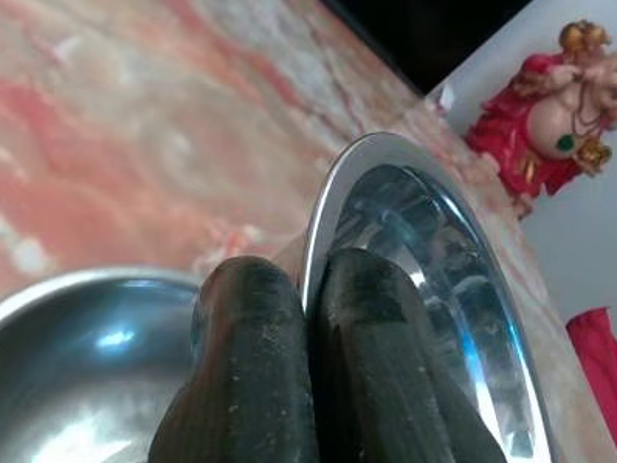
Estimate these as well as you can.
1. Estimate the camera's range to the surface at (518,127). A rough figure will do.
From the lens, the surface at (518,127) is about 1.43 m away.
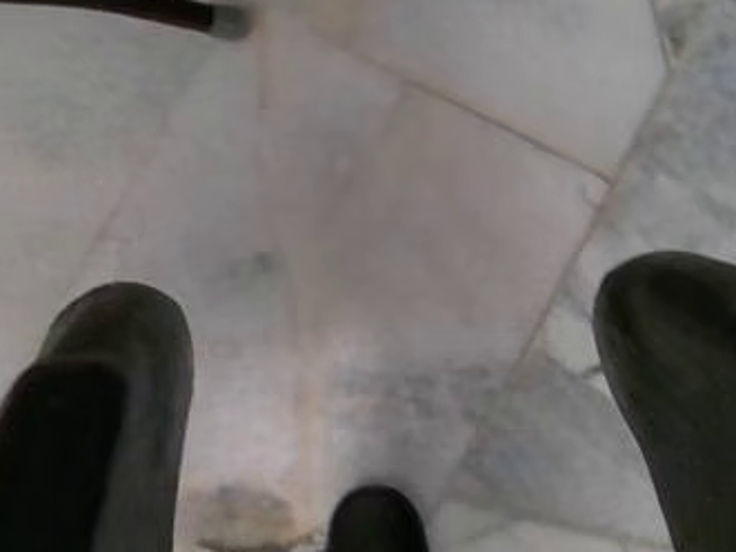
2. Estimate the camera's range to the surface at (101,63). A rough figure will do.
From the lens, the surface at (101,63) is about 0.68 m away.
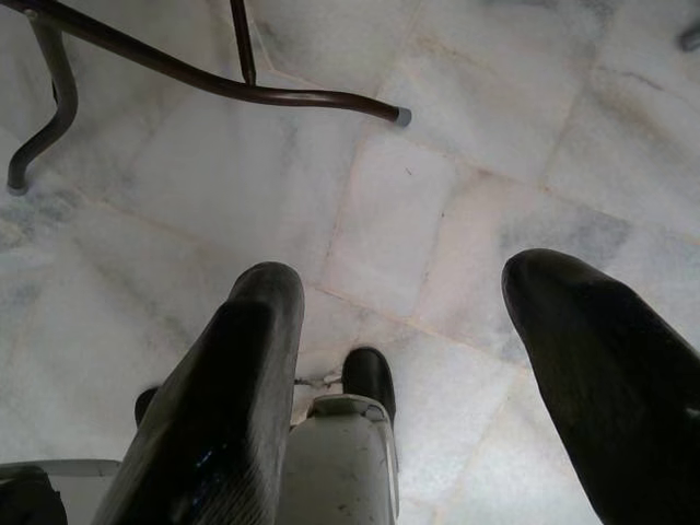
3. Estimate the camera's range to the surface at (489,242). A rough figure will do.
From the lens, the surface at (489,242) is about 0.63 m away.
